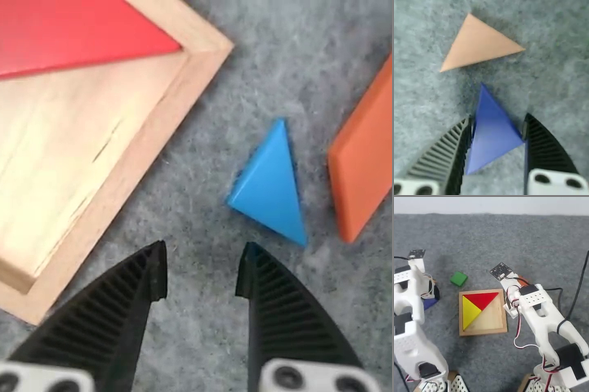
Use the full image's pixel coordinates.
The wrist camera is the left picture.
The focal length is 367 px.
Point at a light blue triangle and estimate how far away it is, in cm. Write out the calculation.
Pixel: (272, 186)
Edges: (229, 192), (296, 181)
Span in pixels = sqrt((296 - 229)**2 + (192 - 181)**2) = 68 px
Actual span ~ 2.4 cm
Distance = focal length * actual span / span in pixels = 367 * 2.4 / 68 = 13.0 cm
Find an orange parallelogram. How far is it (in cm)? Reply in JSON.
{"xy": [381, 134], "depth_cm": 12.4}
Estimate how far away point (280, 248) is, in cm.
14.3
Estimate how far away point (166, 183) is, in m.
0.134
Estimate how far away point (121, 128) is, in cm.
12.6
